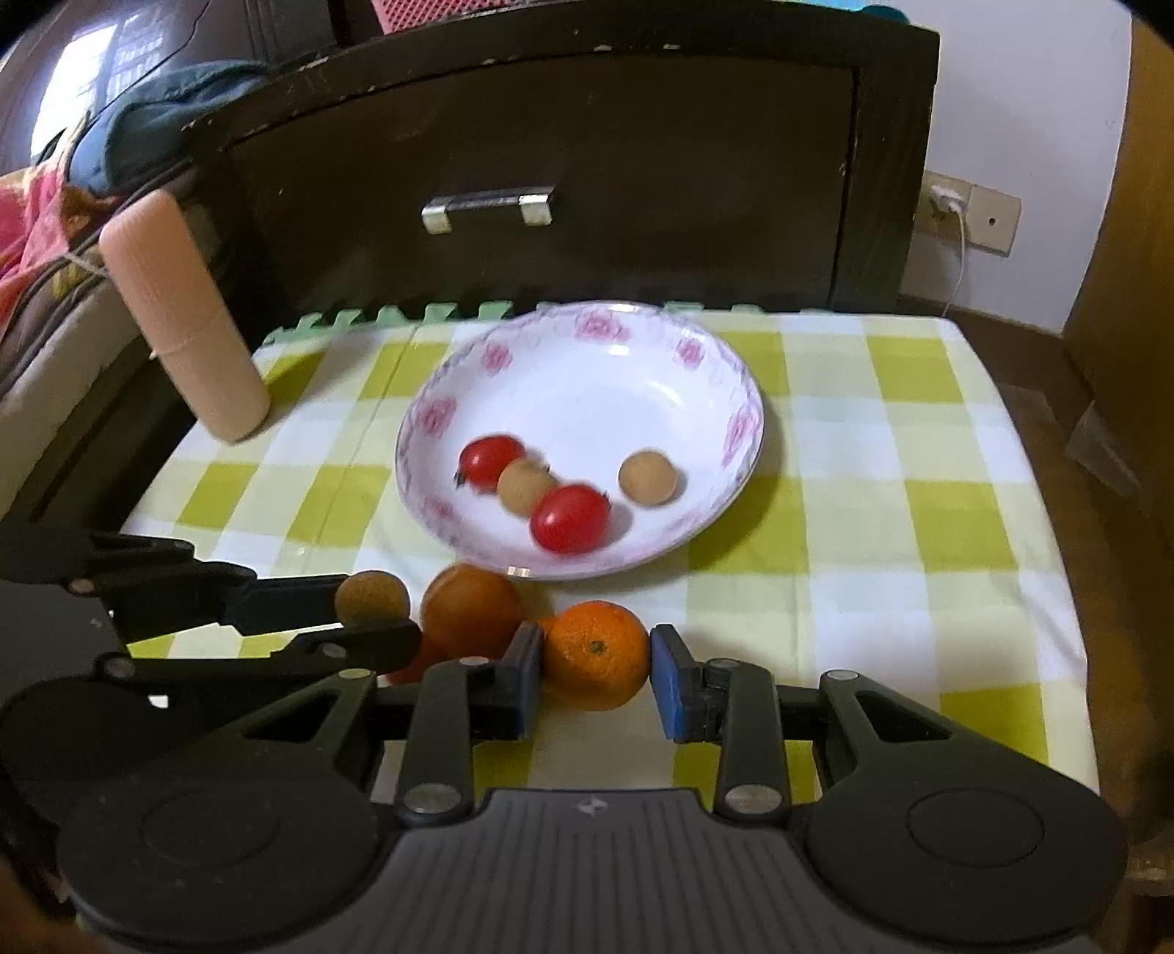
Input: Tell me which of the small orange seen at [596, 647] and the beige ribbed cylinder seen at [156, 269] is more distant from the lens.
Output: The beige ribbed cylinder
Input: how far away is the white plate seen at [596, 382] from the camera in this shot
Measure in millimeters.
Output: 312 millimeters
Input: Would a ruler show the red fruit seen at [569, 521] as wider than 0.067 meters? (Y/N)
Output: N
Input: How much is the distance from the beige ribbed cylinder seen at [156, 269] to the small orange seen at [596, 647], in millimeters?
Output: 328 millimeters
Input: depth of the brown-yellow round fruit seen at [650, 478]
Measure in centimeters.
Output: 24.6 centimeters
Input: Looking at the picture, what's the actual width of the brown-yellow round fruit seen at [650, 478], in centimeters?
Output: 2.7 centimeters
